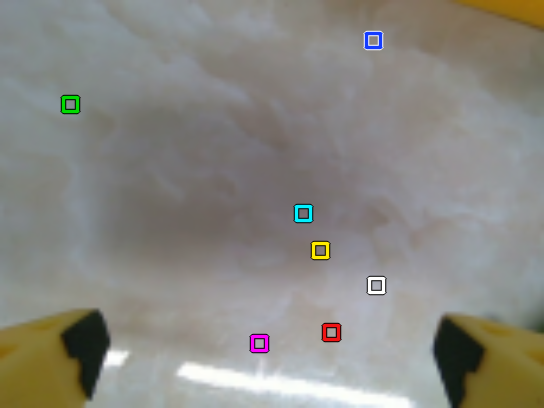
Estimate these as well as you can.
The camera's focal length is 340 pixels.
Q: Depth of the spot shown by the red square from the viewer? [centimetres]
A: 14.7
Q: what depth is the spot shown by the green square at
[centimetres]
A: 13.1
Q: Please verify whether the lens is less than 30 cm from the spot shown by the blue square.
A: Yes.
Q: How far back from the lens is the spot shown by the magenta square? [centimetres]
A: 14.3
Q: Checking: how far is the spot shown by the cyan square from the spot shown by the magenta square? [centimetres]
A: 5.9
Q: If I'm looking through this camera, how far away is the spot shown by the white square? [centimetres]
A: 14.9
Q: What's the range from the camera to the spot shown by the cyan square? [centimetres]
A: 14.4
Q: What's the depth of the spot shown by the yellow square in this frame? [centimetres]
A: 14.5
